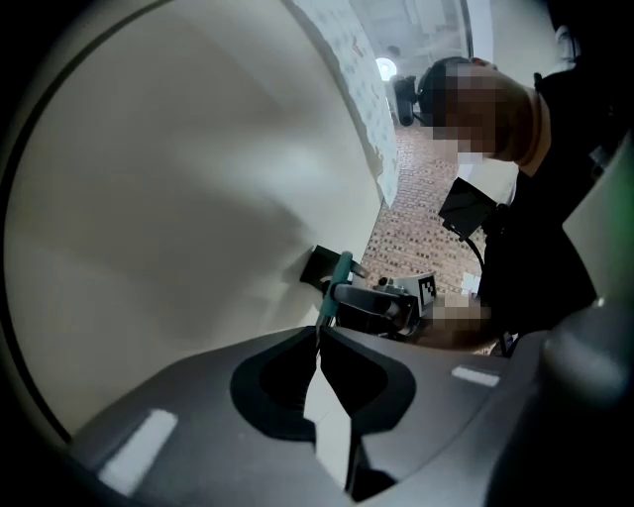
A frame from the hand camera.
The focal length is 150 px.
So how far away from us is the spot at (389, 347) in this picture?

Close to 65 mm.

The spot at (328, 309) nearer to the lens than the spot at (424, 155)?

Yes.

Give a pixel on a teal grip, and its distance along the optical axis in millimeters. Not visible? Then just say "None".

(344, 266), 216 mm

